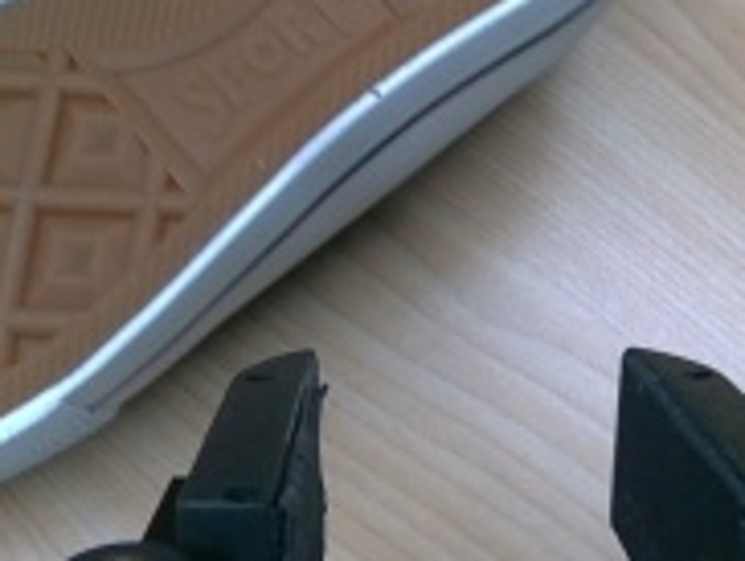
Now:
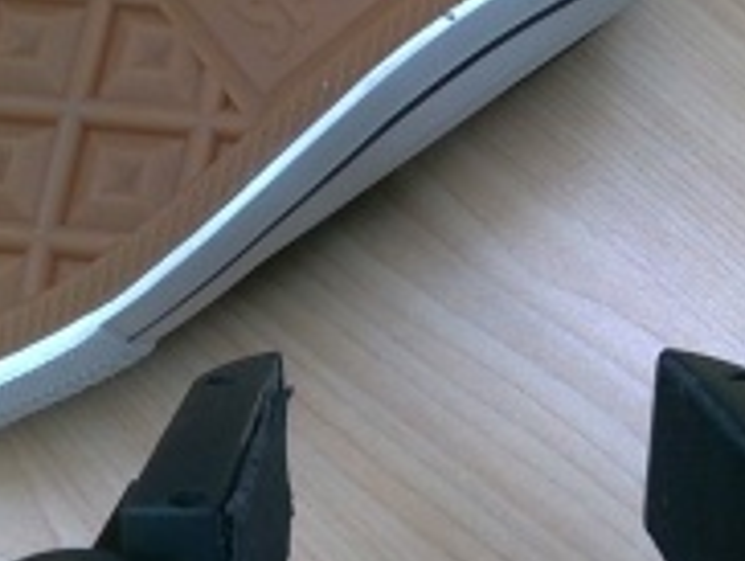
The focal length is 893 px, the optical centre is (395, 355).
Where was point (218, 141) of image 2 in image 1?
[164, 220]
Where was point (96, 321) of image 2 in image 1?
[57, 394]
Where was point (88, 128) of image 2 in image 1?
[41, 214]
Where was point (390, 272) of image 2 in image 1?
[345, 322]
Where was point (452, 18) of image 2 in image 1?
[377, 94]
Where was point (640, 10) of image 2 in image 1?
[575, 57]
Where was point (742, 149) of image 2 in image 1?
[679, 186]
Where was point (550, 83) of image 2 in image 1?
[492, 132]
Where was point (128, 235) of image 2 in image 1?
[83, 313]
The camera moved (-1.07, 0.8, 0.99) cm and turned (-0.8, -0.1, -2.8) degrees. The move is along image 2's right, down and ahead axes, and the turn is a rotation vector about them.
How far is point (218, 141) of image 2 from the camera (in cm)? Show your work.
Match in image 1: (164, 220)
Lens distortion: small
Without the rotation = (164, 220) rotated by (0.8, 0.1, 2.8) degrees = (172, 196)
Shift in y = 196 - 141 = 55 px
Pixels from centre = 196 - 355 = -159 px
Depth = (focal length * move down - pixels from centre * move ahead) / shift = (893 * 0.8 - (-159) * 0.99) / 55 = (714.4 - (-157.41)) / 55 = 871.81 / 55 = 15.9 cm
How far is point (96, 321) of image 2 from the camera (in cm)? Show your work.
Match in image 1: (57, 394)
Lens distortion: small
Without the rotation = (57, 394) rotated by (0.8, 0.1, 2.8) degrees = (58, 365)
Shift in y = 365 - 321 = 44 px
Pixels from centre = 365 - 355 = 10 px
Depth = (focal length * move down - pixels from centre * move ahead) / shift = (893 * 0.8 - 10 * 0.99) / 44 = (714.4 - 9.9) / 44 = 704.5 / 44 = 16.0 cm
